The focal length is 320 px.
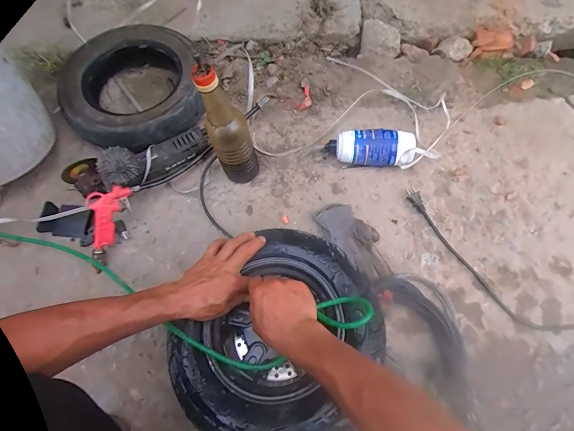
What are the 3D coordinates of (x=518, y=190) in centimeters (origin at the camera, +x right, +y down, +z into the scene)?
(49.2, -5.4, 68.6)

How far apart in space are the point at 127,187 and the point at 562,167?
92.1 cm

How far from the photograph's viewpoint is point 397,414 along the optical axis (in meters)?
0.279

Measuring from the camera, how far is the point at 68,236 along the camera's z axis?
69.2 centimetres

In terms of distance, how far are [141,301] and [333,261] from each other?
0.987ft

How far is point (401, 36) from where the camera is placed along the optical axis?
85.6 cm

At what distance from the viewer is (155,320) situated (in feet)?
1.459

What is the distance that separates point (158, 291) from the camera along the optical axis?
0.468 meters

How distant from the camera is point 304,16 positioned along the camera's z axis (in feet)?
2.807

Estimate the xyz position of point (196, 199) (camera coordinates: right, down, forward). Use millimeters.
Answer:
(-198, -35, 705)

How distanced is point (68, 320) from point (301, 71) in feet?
2.289

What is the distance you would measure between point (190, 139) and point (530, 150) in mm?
749

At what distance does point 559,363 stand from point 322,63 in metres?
0.789

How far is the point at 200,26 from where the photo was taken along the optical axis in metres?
0.863

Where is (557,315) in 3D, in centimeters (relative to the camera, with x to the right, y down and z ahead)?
(49.8, 18.4, 59.4)

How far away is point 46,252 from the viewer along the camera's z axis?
2.225 ft

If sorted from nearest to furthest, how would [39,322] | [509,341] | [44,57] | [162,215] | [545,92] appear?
1. [39,322]
2. [509,341]
3. [162,215]
4. [545,92]
5. [44,57]

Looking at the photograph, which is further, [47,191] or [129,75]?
[129,75]

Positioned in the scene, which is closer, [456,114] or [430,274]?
[430,274]

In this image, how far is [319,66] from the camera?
31.77 inches

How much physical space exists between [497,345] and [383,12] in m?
0.862

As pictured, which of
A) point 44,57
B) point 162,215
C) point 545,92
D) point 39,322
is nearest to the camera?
point 39,322

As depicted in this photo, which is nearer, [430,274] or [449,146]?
[430,274]
